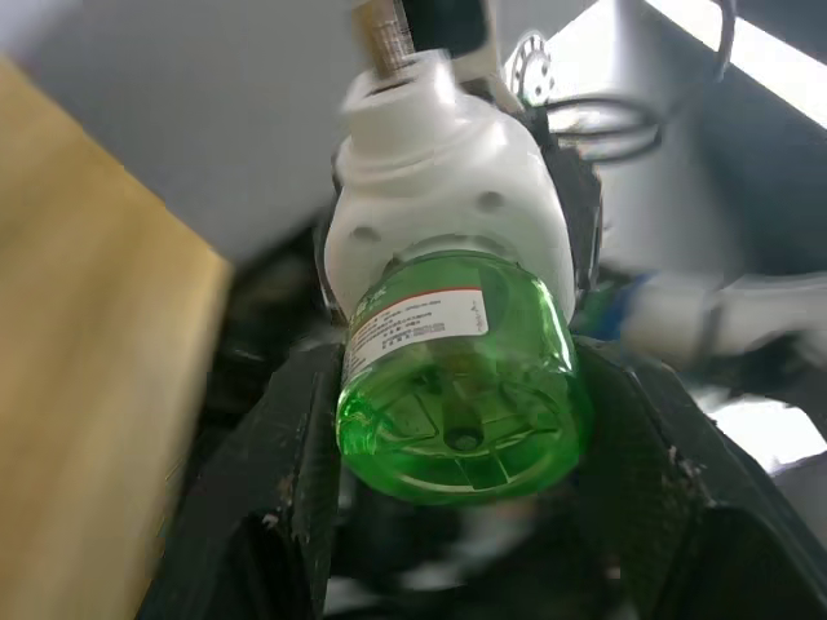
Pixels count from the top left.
Would the translucent green liquid bottle at (467, 410) make it through a 2.2 in-wide passage? Write 1 for yes and 0 for no.
=> 1
